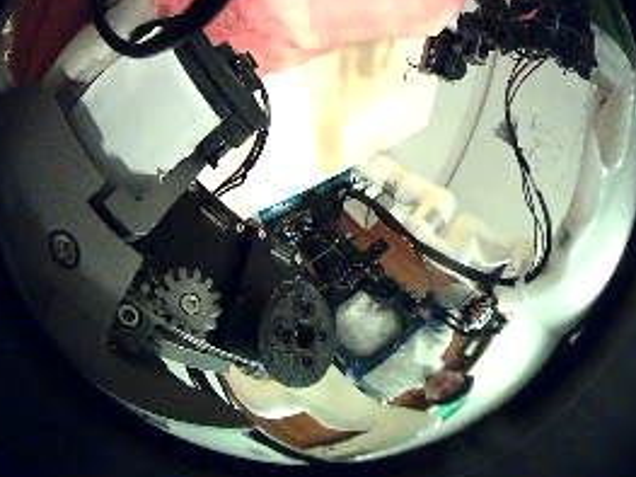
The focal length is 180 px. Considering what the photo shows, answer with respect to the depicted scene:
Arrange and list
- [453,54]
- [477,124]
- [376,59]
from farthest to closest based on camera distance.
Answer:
[477,124], [376,59], [453,54]

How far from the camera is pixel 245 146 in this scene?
0.845ft

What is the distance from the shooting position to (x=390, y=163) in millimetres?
507

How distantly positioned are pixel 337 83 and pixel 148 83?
305 mm

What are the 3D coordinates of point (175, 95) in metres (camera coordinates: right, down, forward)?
(-0.182, -0.144, 0.138)

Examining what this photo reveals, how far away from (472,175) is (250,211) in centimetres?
131.6

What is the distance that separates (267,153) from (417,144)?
1235mm

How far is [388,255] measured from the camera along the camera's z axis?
68.30 inches

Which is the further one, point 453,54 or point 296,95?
point 296,95

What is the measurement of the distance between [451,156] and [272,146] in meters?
1.24

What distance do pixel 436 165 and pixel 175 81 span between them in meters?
1.46

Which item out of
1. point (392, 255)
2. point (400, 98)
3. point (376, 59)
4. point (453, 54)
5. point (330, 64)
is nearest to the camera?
point (453, 54)

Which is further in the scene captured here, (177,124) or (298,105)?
(298,105)

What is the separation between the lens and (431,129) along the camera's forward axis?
37.29 inches

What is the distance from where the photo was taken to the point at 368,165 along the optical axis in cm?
52.8

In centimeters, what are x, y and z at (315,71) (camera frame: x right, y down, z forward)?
(-0.2, -25.2, 20.3)

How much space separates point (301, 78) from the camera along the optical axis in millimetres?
203

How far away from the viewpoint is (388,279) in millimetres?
820

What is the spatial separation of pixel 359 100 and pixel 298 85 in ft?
0.53

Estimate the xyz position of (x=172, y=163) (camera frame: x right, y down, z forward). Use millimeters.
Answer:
(-217, -82, 216)

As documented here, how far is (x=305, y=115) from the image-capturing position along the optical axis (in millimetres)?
266

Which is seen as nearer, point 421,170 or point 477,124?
point 477,124

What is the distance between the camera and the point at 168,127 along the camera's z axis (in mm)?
168
